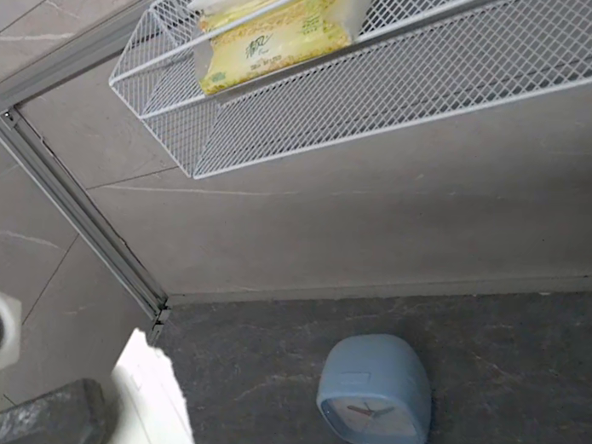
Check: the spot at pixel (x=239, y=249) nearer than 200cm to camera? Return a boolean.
True
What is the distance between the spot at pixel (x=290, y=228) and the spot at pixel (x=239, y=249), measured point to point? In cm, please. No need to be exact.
Approx. 10cm.
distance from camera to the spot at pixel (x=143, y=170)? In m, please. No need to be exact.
Approx. 0.77m.
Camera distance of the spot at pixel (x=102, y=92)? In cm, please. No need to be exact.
Approx. 69cm.
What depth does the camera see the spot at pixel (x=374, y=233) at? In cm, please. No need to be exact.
Approx. 73cm.
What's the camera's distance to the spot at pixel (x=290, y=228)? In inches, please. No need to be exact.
Approx. 30in.
